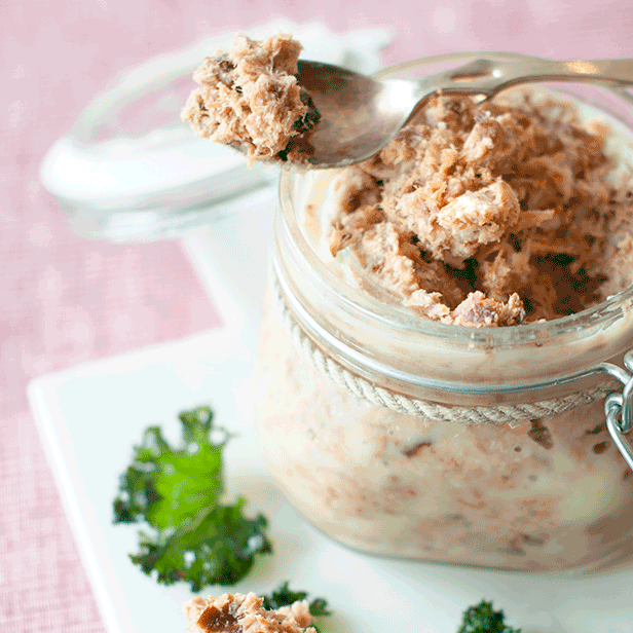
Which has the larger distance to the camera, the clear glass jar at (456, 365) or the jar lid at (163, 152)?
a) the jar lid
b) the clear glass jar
a)
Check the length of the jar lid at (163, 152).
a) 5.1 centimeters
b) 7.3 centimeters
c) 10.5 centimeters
c)
